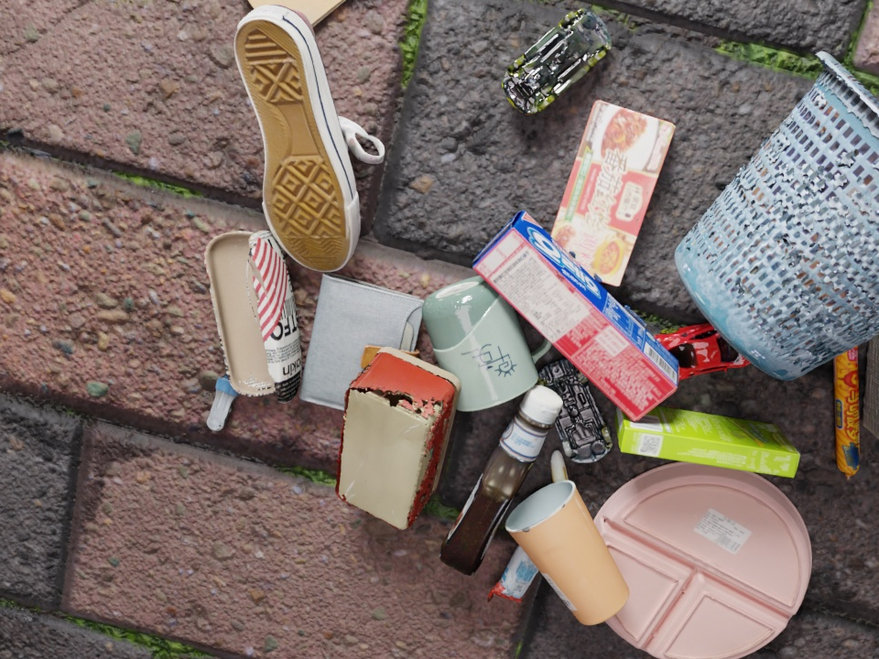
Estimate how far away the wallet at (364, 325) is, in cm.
80.9
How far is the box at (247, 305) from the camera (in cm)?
79.1
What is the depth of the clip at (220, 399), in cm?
84.5
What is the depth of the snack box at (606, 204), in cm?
75.9
